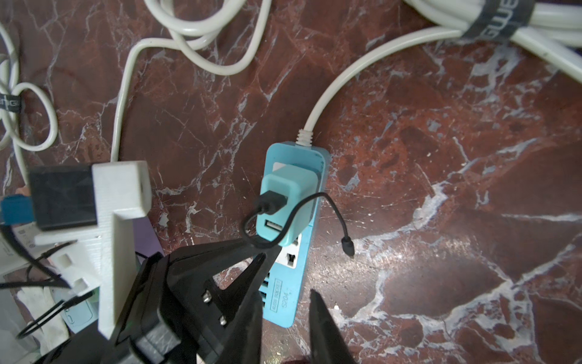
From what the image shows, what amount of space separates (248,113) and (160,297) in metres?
0.153

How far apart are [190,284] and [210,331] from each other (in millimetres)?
33

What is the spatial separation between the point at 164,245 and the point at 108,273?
6.87 inches

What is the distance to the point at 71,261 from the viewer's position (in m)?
0.115

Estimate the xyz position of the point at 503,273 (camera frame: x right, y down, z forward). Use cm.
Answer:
(16.9, 6.4, 15.7)

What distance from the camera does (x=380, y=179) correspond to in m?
0.172

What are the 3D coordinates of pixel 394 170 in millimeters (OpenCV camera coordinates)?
(91, -9, 168)

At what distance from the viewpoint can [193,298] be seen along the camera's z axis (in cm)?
13.1

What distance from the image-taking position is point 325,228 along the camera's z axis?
7.72 inches

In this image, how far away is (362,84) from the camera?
0.163 m

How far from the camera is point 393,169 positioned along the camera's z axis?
16.8 cm

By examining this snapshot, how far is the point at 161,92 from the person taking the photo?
0.746 ft

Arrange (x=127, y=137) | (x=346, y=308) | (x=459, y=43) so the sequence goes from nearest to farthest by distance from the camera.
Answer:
1. (x=459, y=43)
2. (x=346, y=308)
3. (x=127, y=137)

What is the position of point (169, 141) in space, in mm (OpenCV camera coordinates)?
(-133, -45, 237)

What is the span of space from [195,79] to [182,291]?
0.185 metres

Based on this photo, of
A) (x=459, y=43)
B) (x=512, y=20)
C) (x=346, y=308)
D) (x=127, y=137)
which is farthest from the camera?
(x=127, y=137)

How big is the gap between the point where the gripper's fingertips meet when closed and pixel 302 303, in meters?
0.144

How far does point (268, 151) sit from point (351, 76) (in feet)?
0.276

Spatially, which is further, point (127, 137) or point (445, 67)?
point (127, 137)

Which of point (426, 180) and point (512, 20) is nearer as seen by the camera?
point (512, 20)

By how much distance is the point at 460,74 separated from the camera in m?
0.143

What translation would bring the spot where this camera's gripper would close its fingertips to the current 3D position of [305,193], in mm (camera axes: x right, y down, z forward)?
(14, -44, 40)

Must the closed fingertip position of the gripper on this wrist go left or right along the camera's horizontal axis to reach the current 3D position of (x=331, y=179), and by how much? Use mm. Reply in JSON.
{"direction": "right", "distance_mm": 43}

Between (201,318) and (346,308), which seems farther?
(346,308)

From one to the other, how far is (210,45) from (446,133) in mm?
217

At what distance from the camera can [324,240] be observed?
199 mm

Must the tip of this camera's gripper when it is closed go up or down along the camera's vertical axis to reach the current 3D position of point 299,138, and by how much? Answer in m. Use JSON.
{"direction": "up", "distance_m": 0.086}
